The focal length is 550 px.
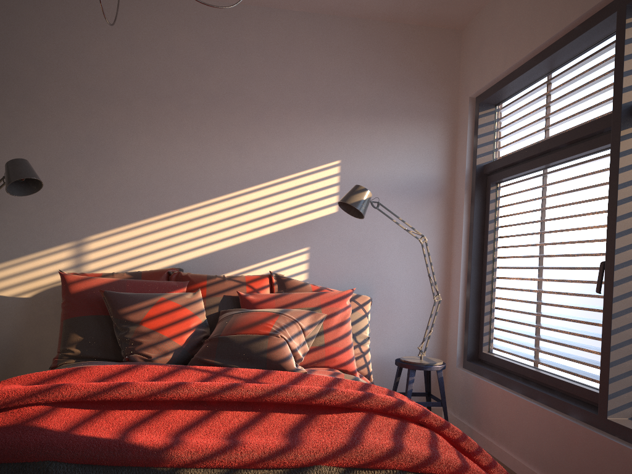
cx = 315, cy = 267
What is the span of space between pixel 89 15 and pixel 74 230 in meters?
1.47

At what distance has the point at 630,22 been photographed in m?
2.40

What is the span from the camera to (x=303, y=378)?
7.47 ft

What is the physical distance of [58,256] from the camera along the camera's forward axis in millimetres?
3699

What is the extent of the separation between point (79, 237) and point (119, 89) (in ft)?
3.45

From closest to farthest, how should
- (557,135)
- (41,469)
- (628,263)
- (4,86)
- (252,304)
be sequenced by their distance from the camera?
(41,469)
(628,263)
(557,135)
(252,304)
(4,86)

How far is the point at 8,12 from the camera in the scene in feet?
12.0

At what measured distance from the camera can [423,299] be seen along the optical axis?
160 inches

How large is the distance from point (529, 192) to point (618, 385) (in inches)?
54.0

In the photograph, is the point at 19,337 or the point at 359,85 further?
the point at 359,85

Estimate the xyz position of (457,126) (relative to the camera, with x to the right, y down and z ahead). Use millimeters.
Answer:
(1062, -1052, 4099)

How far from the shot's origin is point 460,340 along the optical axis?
3907 mm

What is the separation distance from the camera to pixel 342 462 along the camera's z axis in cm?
171

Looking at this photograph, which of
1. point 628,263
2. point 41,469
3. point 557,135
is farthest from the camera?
point 557,135

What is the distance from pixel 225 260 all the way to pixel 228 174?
0.60 m

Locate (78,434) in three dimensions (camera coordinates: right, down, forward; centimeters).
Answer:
(-73, 51, 168)

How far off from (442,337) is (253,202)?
1.72 metres

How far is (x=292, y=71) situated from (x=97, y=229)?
69.4 inches

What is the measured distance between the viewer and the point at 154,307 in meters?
3.07

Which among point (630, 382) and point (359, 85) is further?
point (359, 85)

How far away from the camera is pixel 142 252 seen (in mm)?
3775

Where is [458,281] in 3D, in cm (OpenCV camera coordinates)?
(103, 11, 395)

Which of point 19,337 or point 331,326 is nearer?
point 331,326
